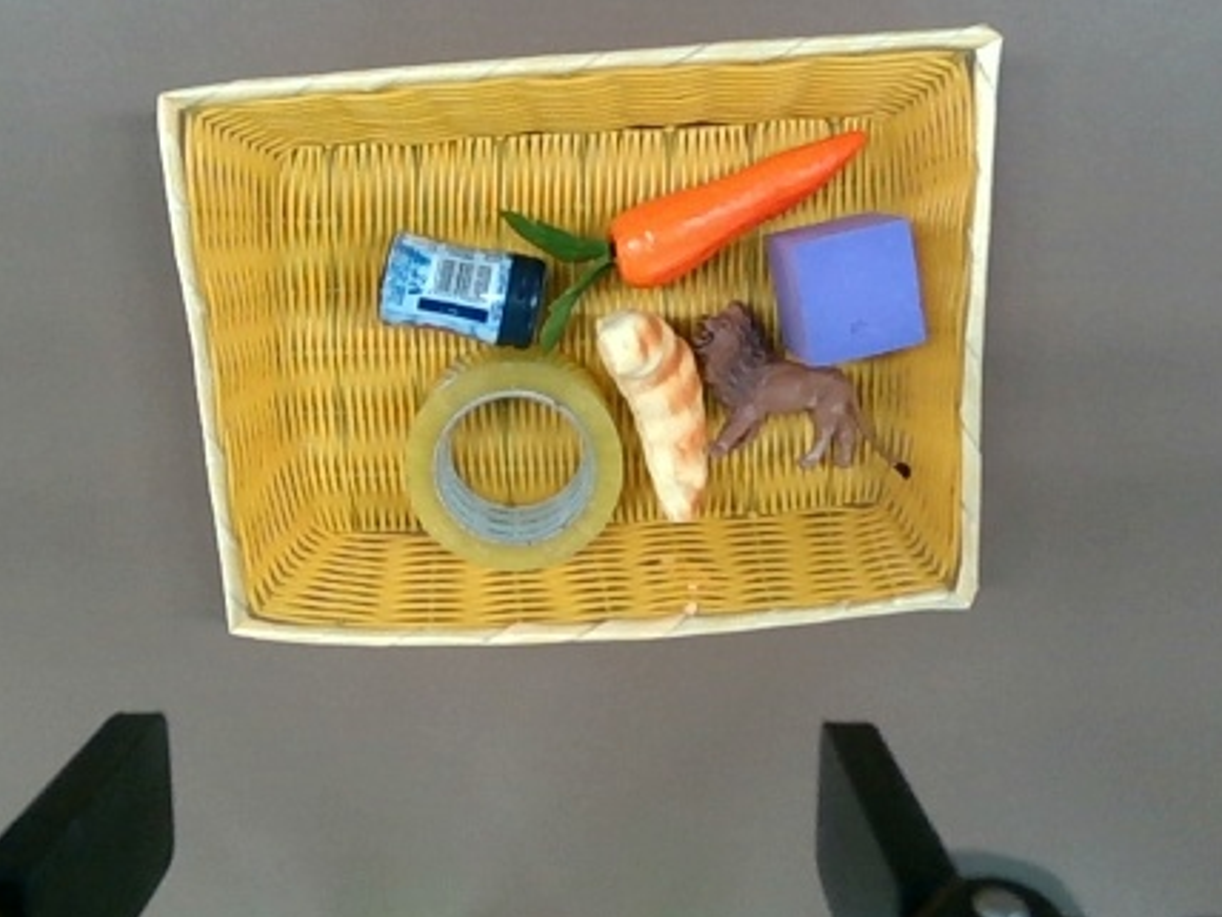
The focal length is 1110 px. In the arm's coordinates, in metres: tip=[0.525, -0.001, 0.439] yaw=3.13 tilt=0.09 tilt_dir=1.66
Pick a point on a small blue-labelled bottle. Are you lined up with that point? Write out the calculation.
Small blue-labelled bottle: at (486, 295)
Going straight down, the gripper lands at: (540, 301)
Gap right in the image ≈ -0.026 m
Gap up in the image ≈ 0.006 m
Image right, in the arm's axes = (cos(yaw), sin(yaw)) = (cos(3.13), sin(3.13)) = (-1.000, 0.012)
Image up, in the arm's axes = (-sin(yaw), cos(yaw)) = (-0.012, -1.000)
Move = gap right × image right + gap up × image up = -0.026 × (-1.000, 0.012) + 0.006 × (-0.012, -1.000) = (0.026, -0.006) m
Goal = tip + move = (0.525, -0.001) + (0.026, -0.006) = (0.551, -0.007) m
Length of the move = √(0.026² + (-0.006)²) = 0.027 m
Lined up (within 0.02 m)? 0.027 ≥ 0.02, so no
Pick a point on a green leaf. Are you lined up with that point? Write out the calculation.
Green leaf: at (566, 247)
Going straight down, the gripper lands at: (540, 301)
Gap right in the image ≈ 0.014 m
Gap up in the image ≈ 0.025 m
Image right, in the arm's axes = (cos(yaw), sin(yaw)) = (cos(3.13), sin(3.13)) = (-1.000, 0.012)
Image up, in the arm's axes = (-sin(yaw), cos(yaw)) = (-0.012, -1.000)
Move = gap right × image right + gap up × image up = 0.014 × (-1.000, 0.012) + 0.025 × (-0.012, -1.000) = (-0.014, -0.025) m
Goal = tip + move = (0.525, -0.001) + (-0.014, -0.025) = (0.511, -0.026) m
Length of the move = √((-0.014)² + (-0.025)²) = 0.029 m
Lined up (within 0.02 m)? 0.029 ≥ 0.02, so no
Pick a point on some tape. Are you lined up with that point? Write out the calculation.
Tape: at (492, 532)
Going straight down, the gripper lands at: (540, 301)
Gap right in the image ≈ -0.028 m
Gap up in the image ≈ -0.121 m
Image right, in the arm's axes = (cos(yaw), sin(yaw)) = (cos(3.13), sin(3.13)) = (-1.000, 0.012)
Image up, in the arm's axes = (-sin(yaw), cos(yaw)) = (-0.012, -1.000)
Move = gap right × image right + gap up × image up = -0.028 × (-1.000, 0.012) + (-0.121) × (-0.012, -1.000) = (0.029, 0.121) m
Goal = tip + move = (0.525, -0.001) + (0.029, 0.121) = (0.554, 0.120) m
Length of the move = √(0.029² + 0.121²) = 0.124 m
Lined up (within 0.02 m)? 0.124 ≥ 0.02, so no
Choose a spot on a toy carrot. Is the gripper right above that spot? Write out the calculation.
Toy carrot: at (663, 238)
Going straight down, the gripper lands at: (540, 301)
Gap right in the image ≈ 0.062 m
Gap up in the image ≈ 0.031 m
Image right, in the arm's axes = (cos(yaw), sin(yaw)) = (cos(3.13), sin(3.13)) = (-1.000, 0.012)
Image up, in the arm's axes = (-sin(yaw), cos(yaw)) = (-0.012, -1.000)
Move = gap right × image right + gap up × image up = 0.062 × (-1.000, 0.012) + 0.031 × (-0.012, -1.000) = (-0.062, -0.030) m
Goal = tip + move = (0.525, -0.001) + (-0.062, -0.030) = (0.463, -0.031) m
Length of the move = √((-0.062)² + (-0.030)²) = 0.069 m
Lined up (within 0.02 m)? 0.069 ≥ 0.02, so no
